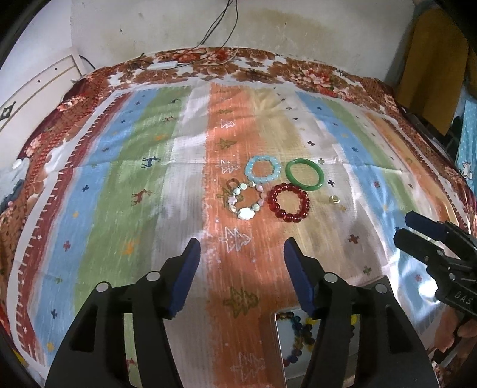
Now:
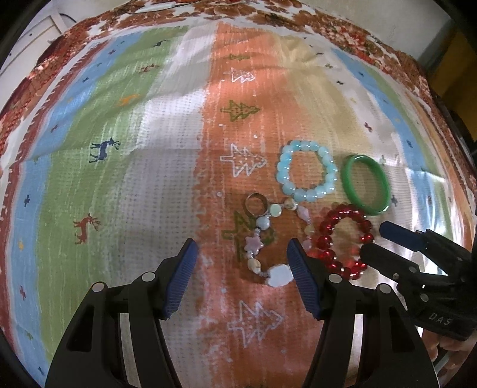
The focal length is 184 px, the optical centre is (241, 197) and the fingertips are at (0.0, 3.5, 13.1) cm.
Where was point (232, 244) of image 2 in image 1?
[221, 199]
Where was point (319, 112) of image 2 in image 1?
[273, 139]
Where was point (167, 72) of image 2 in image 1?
[181, 122]
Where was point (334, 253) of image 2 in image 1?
[279, 205]
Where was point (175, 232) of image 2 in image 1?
[193, 195]
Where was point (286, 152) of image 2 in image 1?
[250, 161]
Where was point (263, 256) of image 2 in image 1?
[237, 205]
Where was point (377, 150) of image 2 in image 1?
[316, 155]
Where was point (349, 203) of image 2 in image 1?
[289, 183]
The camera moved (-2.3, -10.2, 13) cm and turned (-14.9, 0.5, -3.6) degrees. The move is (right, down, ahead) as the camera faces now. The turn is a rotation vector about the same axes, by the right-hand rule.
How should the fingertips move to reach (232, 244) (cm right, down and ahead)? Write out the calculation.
Match in image 1: (221, 199)
Lens distortion: small
Without the rotation = (221, 199) rotated by (14.9, -0.5, 3.6) degrees = (220, 149)
Disparity in y = 149 - 244 = -95 px
Pixels from centre = 149 - 197 = -48 px
Depth = (focal length * move down - pixels from centre * move ahead) / disparity = (184 * (-10.2) - (-48) * 13) / (-95) = (-1876.8 - (-624)) / (-95) = -1252.8 / (-95) = 13.2 cm
Right of the camera = (x - centre x) * depth / focal length = (232 - 241) * 13.2 / 184 = -0.6 cm
Down from the camera = (y - centre y) * depth / focal length = (244 - 197) * 13.2 / 184 = 3.4 cm
From the fingertips = (right, down, depth) - fingertips = (-0.6, 3.4, 13.2) - (0.0, 3.5, 13.1) = (-0.6, -0.1, 0.1) cm
Would the fingertips close on that exact spot? yes
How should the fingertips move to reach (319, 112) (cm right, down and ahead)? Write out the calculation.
Match in image 1: (273, 139)
Lens distortion: too large to triangulate
Depth ~ 20.2 cm
Right of the camera ~ 9.9 cm
Down from the camera ~ -10.8 cm
From the fingertips = (right, down, depth) - fingertips = (9.9, -10.8, 20.2) - (0.0, 3.5, 13.1) = (9.9, -14.3, 7.1) cm
Would the fingertips close on that exact spot? no
